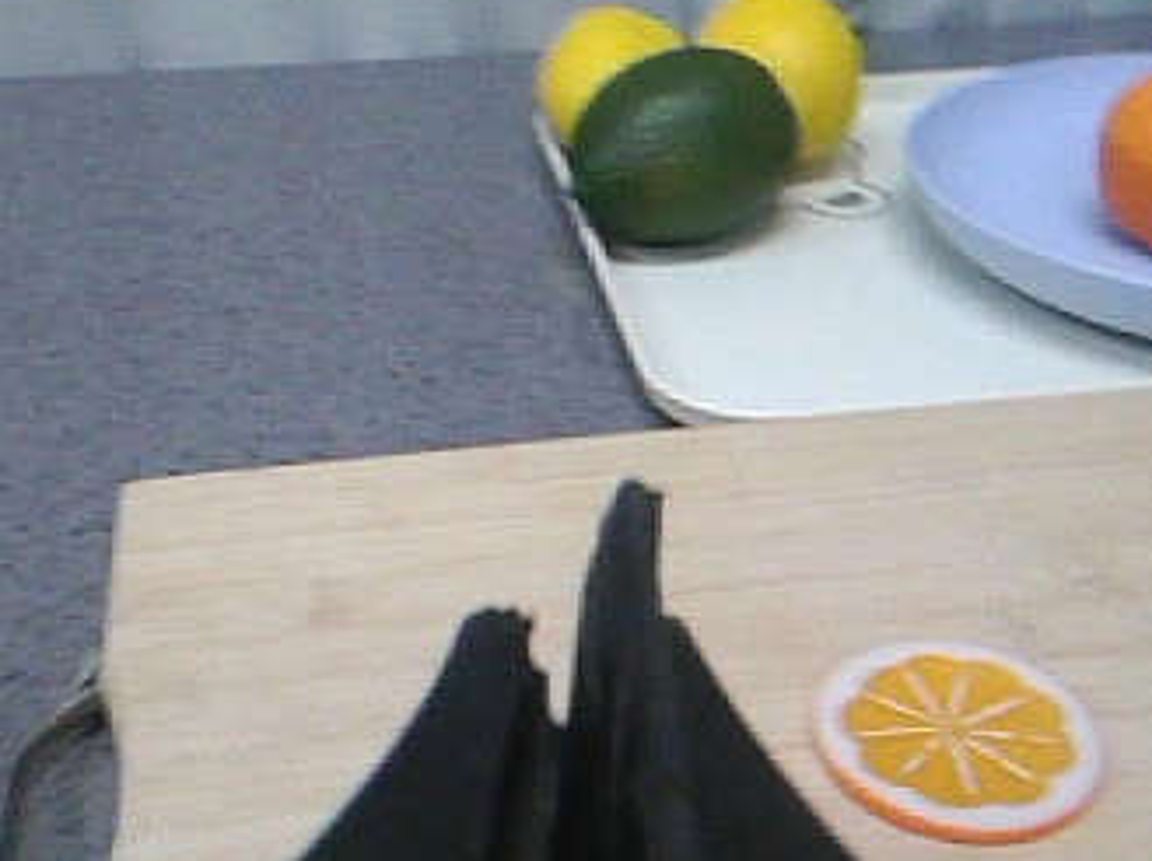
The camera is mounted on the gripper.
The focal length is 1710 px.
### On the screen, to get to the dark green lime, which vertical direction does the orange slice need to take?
up

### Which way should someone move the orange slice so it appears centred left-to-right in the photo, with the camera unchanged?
left

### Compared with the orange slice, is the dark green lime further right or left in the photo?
left

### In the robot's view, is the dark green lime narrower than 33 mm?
no

